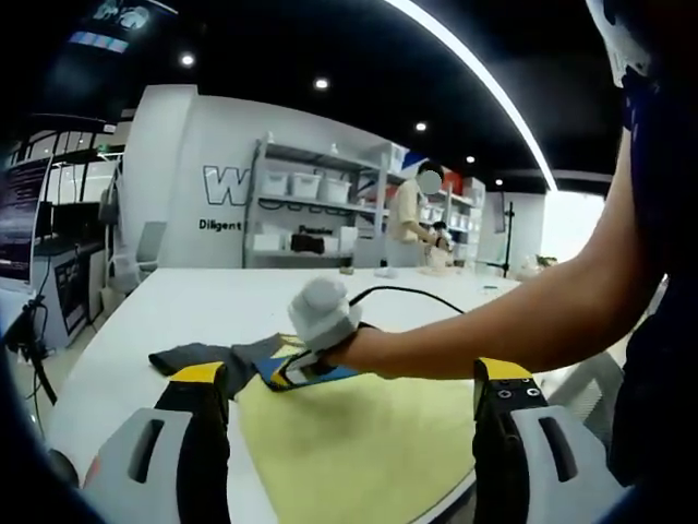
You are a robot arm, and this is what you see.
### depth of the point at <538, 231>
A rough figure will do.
The camera is 4.1m from the point at <538, 231>.

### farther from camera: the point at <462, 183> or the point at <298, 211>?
The point at <462, 183> lies farther out.

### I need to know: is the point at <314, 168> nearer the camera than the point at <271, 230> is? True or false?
False.

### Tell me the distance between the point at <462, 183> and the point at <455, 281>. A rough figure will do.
They're about 4.4m apart.

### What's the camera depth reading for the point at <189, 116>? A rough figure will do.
Somewhere near 1.7m.

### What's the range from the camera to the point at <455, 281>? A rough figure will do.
It's 1.4m away.

